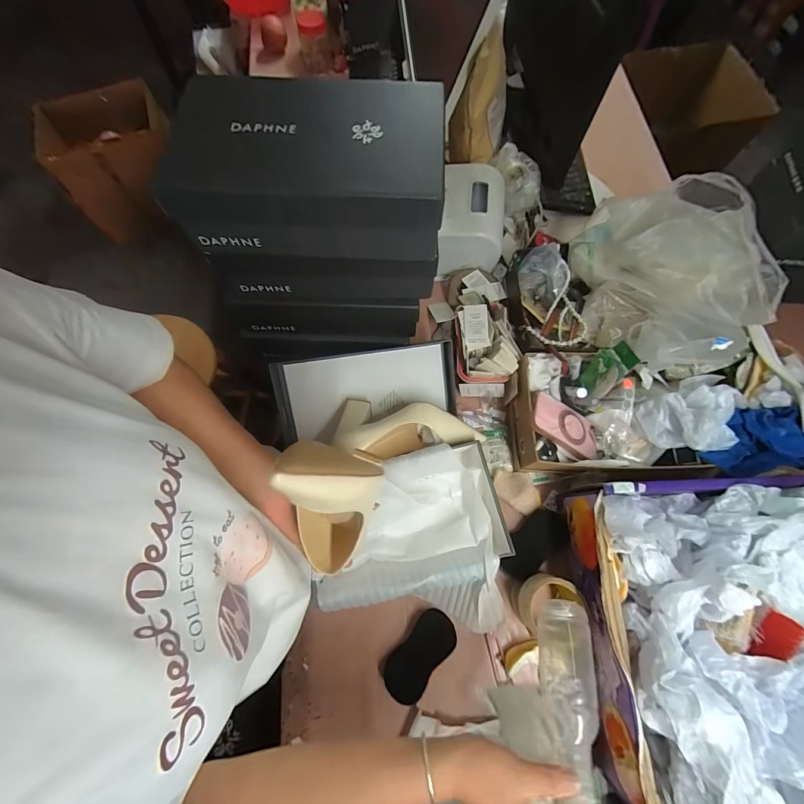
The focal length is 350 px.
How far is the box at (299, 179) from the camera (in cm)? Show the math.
Endpoints: (155, 170), (444, 179)
Physical size ≈ 33.8 cm
Size in pixels = √((444 - 155)² + (179 - 170)²) = 289 px
Distance = focal length · physical size / size in pixels = 350 · 33.8 / 289 = 40.9 cm
